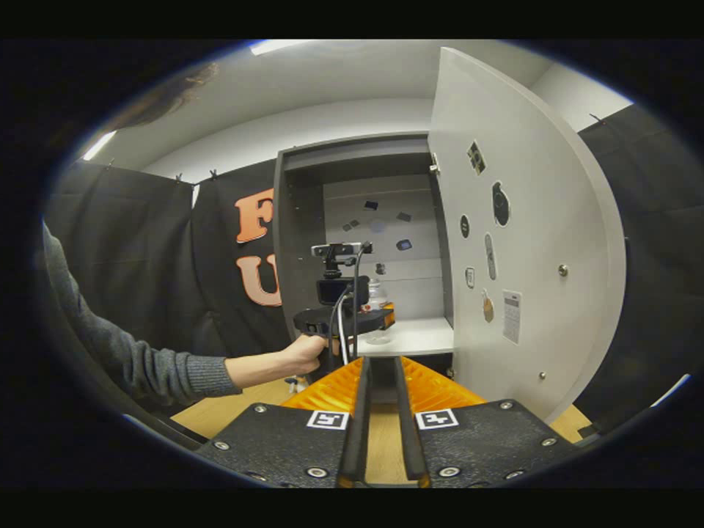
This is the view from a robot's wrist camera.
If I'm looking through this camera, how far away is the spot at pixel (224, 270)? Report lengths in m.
Depth: 1.134 m.

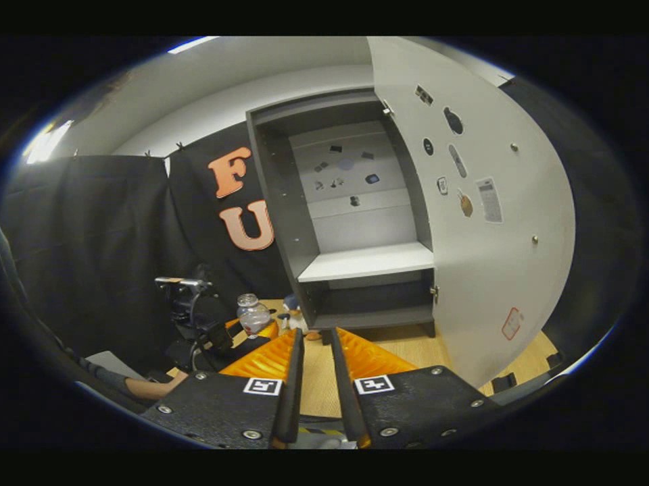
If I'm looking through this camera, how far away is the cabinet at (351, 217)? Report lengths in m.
Depth: 0.905 m.

